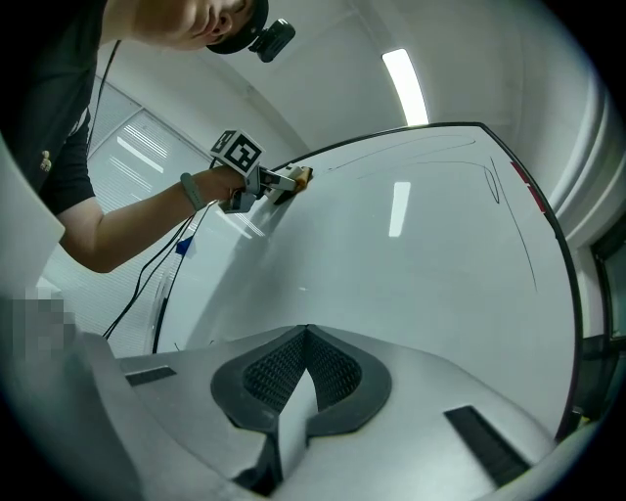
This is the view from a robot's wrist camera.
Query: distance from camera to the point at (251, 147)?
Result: The camera sees the point at (251, 147) at a depth of 0.227 meters.
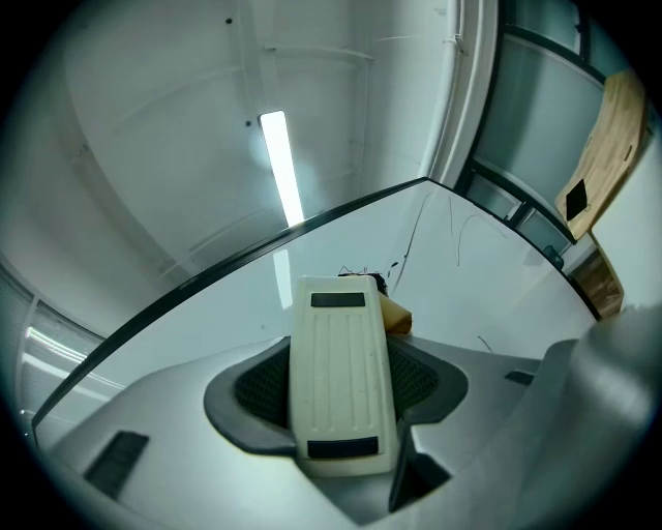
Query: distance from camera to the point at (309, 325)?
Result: The camera sees the point at (309, 325) at a depth of 0.082 meters.
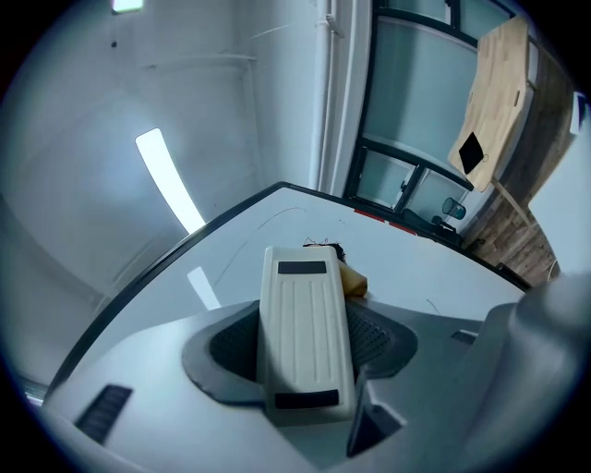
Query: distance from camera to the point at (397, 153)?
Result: The camera sees the point at (397, 153) at a depth of 1.337 meters.
